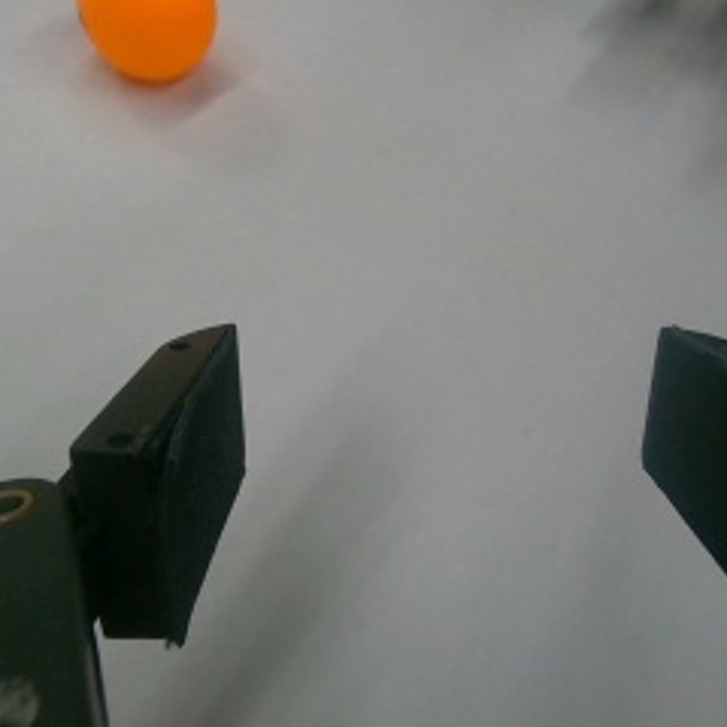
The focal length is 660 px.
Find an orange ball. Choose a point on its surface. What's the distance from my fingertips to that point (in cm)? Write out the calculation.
Where the fingertips would meet: pixel (438, 401), depth ~ 11.2 cm
Orange ball: pixel (149, 34), depth ~ 18.8 cm
Ahead = object depth - fingertip depth = 18.8 - 11.2 = 7.6 cm
Right of the fingertips ~ -7.6 cm
Down from the fingertips ~ -10.1 cm
Distance = sqrt(ahead**2 + right**2 + down**2) = sqrt(7.6**2 + (-7.6)**2 + (-10.1)**2) = 14.7 cm
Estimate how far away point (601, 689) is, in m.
0.143
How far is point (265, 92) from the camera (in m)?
0.221
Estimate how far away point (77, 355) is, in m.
0.158
